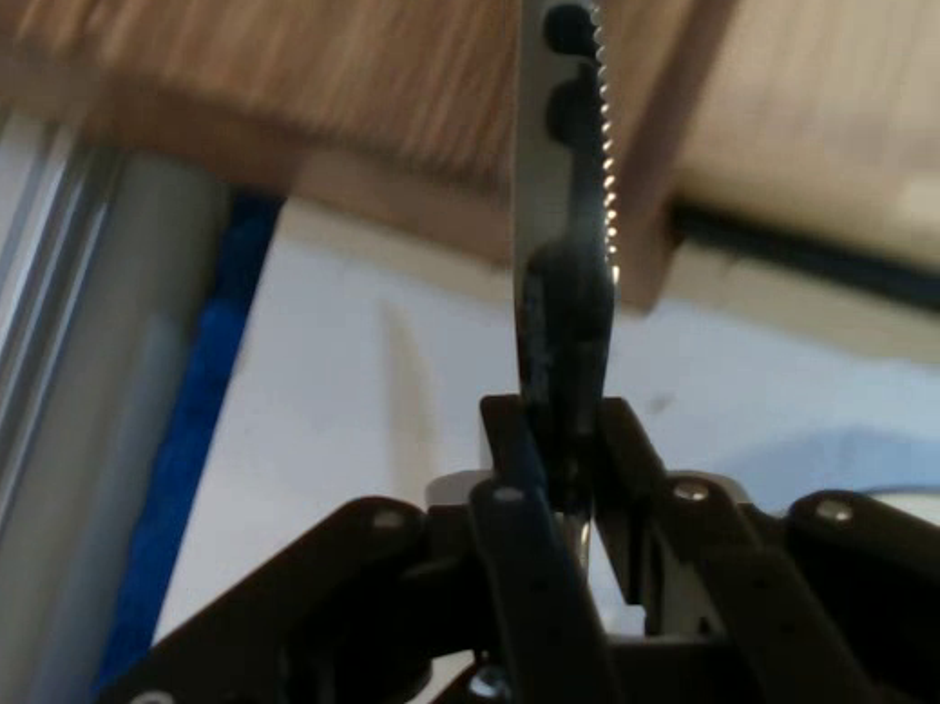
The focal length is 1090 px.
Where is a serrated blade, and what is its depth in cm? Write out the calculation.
Pixel: (564, 169)
Edges: (513, 198), (611, 197)
Size in pixels = √((611 - 513)² + (198 - 197)²) = 98 px
Actual size ≈ 1.4 cm
Distance from the camera = focal length · actual size / size in pixels = 1090 · 1.4 / 98 = 15.6 cm
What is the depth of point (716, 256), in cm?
45.0
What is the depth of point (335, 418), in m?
0.476
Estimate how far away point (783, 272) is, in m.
0.441
